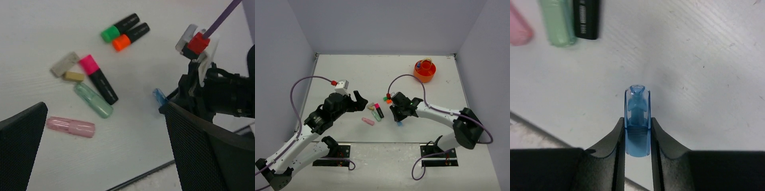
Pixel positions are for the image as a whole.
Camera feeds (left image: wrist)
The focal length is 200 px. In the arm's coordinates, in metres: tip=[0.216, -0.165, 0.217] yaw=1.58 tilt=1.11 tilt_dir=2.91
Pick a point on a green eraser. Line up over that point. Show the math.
Green eraser: at (94, 100)
Spot straight below the gripper: (52, 121)
Offset right in the picture ~ 0.070 m
Offset up in the picture ~ 0.038 m
Picture right, in the arm's axes = (cos(yaw), sin(yaw)) = (cos(1.58), sin(1.58)) = (-0.009, 1.000)
Picture up, in the arm's axes = (-sin(yaw), cos(yaw)) = (-1.000, -0.009)
Move = offset right * picture right + offset up * picture up = 0.070 * (-0.009, 1.000) + 0.038 * (-1.000, -0.009) = (-0.039, 0.070) m
New position = tip + move = (0.216, -0.165) + (-0.039, 0.070) = (0.177, -0.095) m
Distance to move = sqrt((-0.039)**2 + 0.070**2) = 0.080 m
Lined up to begin with (within 0.02 m)? 0.080 >= 0.02, so no
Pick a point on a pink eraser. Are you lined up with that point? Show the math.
Pink eraser: at (70, 127)
Spot straight below the gripper: (52, 121)
Offset right in the picture ~ 0.029 m
Offset up in the picture ~ -0.009 m
Picture right, in the arm's axes = (cos(yaw), sin(yaw)) = (cos(1.58), sin(1.58)) = (-0.009, 1.000)
Picture up, in the arm's axes = (-sin(yaw), cos(yaw)) = (-1.000, -0.009)
Move = offset right * picture right + offset up * picture up = 0.029 * (-0.009, 1.000) + (-0.009) * (-1.000, -0.009) = (0.009, 0.029) m
New position = tip + move = (0.216, -0.165) + (0.009, 0.029) = (0.225, -0.136) m
Distance to move = sqrt(0.009**2 + 0.029**2) = 0.030 m
Lined up (within 0.02 m)? 0.030 >= 0.02, so no
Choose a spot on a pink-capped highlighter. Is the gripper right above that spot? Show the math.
Pink-capped highlighter: at (98, 79)
Spot straight below the gripper: (52, 121)
Offset right in the picture ~ 0.077 m
Offset up in the picture ~ 0.077 m
Picture right, in the arm's axes = (cos(yaw), sin(yaw)) = (cos(1.58), sin(1.58)) = (-0.009, 1.000)
Picture up, in the arm's axes = (-sin(yaw), cos(yaw)) = (-1.000, -0.009)
Move = offset right * picture right + offset up * picture up = 0.077 * (-0.009, 1.000) + 0.077 * (-1.000, -0.009) = (-0.078, 0.076) m
New position = tip + move = (0.216, -0.165) + (-0.078, 0.076) = (0.138, -0.089) m
Distance to move = sqrt((-0.078)**2 + 0.076**2) = 0.109 m
Lined up (within 0.02 m)? 0.109 >= 0.02, so no
